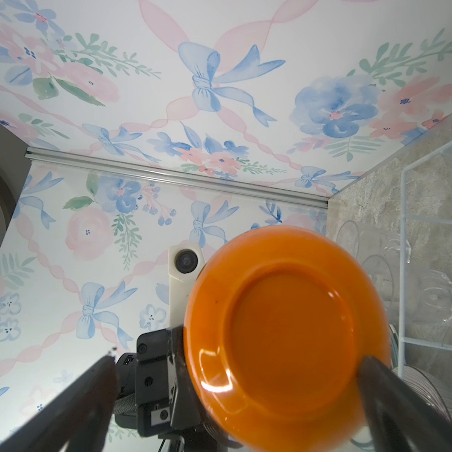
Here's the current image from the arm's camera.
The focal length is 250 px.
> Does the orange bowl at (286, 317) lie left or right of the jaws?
right
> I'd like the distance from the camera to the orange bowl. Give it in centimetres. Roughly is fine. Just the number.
10
